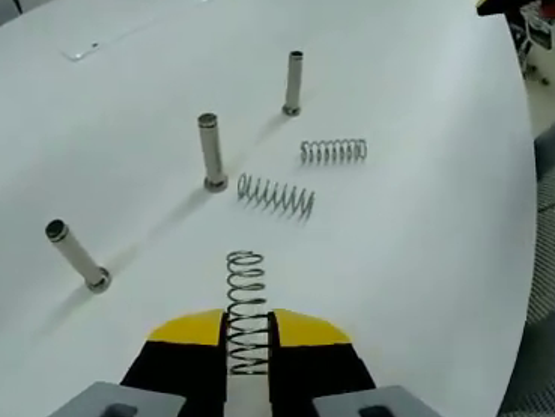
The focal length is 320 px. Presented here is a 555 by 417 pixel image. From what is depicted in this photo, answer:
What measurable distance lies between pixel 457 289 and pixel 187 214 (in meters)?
0.187

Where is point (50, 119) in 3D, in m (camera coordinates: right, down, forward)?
(-0.242, -0.088, 0.267)

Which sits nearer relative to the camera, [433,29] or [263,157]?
[263,157]

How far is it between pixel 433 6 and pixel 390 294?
71.3 centimetres

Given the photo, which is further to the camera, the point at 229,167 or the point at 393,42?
the point at 393,42

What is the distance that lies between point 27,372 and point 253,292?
152mm

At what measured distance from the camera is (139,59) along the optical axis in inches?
13.45

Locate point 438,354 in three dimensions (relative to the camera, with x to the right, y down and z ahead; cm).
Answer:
(9.4, 8.8, 15.5)

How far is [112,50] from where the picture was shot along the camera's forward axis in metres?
0.363

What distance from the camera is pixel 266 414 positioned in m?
0.137

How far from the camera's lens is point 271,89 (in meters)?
0.301

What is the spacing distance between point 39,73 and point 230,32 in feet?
0.961

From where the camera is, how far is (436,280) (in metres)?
0.184

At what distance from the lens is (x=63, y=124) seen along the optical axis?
262 mm

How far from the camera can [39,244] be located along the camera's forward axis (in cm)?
18.2

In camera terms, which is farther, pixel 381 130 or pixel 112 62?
pixel 112 62

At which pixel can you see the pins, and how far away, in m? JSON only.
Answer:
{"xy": [212, 152], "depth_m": 0.196}

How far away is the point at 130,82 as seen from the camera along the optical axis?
0.309 metres
